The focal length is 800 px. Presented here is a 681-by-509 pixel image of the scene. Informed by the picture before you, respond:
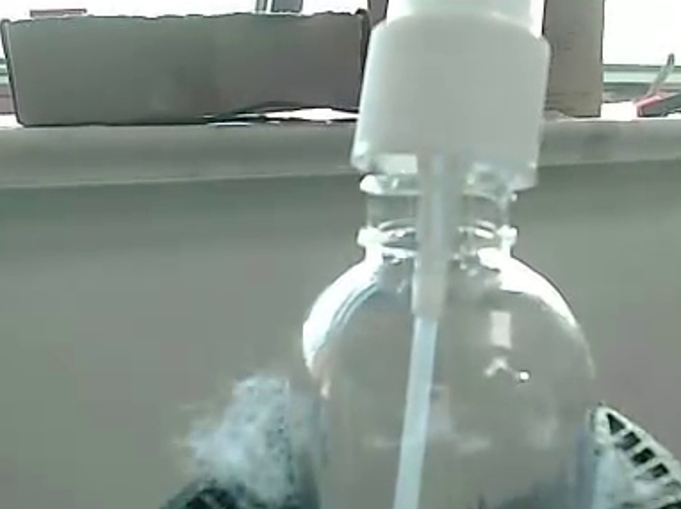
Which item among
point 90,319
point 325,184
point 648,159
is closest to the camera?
point 90,319

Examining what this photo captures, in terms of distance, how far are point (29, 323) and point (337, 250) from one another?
0.604 ft

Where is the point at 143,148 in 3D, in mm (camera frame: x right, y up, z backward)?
(-103, 55, -428)

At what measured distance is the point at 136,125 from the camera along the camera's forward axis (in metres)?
0.418

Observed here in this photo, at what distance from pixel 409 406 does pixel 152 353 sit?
0.388 meters

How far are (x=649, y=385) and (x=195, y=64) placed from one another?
428mm

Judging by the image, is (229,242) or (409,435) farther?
(229,242)

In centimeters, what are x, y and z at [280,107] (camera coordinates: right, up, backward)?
(-3.2, 7.9, -44.5)

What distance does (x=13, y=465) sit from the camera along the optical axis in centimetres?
43.4

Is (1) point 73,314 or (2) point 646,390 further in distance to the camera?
(2) point 646,390

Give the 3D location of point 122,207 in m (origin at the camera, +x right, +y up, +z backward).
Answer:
(-0.120, 0.026, -0.451)

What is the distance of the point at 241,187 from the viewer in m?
0.479

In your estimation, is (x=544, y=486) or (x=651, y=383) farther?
(x=651, y=383)

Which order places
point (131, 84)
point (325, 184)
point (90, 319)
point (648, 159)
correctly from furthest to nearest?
point (648, 159) > point (325, 184) > point (90, 319) > point (131, 84)

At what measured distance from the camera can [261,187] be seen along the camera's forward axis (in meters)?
0.484

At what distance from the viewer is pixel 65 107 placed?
1.319ft

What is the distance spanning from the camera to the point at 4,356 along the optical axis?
0.429 meters

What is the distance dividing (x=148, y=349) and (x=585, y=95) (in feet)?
1.085

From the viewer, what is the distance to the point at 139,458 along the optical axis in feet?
1.517

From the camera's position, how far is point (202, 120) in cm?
43.0

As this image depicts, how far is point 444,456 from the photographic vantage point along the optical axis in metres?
0.093

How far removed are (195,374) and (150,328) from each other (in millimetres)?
39

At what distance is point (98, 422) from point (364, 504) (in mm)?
389
